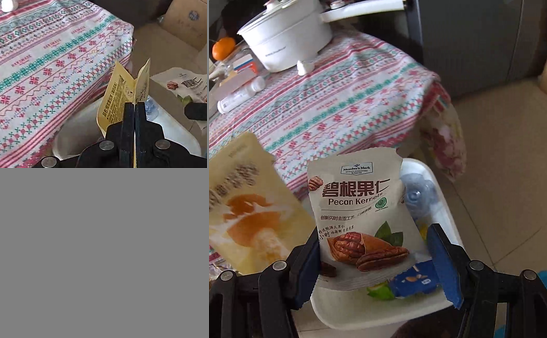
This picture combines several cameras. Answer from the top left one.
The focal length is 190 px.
### What's the distance to the surface at (130,36) from the camera position?
A) 81 cm
B) 18 cm
C) 38 cm
C

### Is the thin yellow snack packet @ (124,95) at less than 33 cm from the camera?
A) Yes
B) No
A

### depth from camera for the surface at (165,163)
A) 8 cm
B) 12 cm
C) 18 cm
A

### ok so the surface at (149,112) and the surface at (192,51), which one is further away from the camera in this shot
A) the surface at (149,112)
B) the surface at (192,51)
B

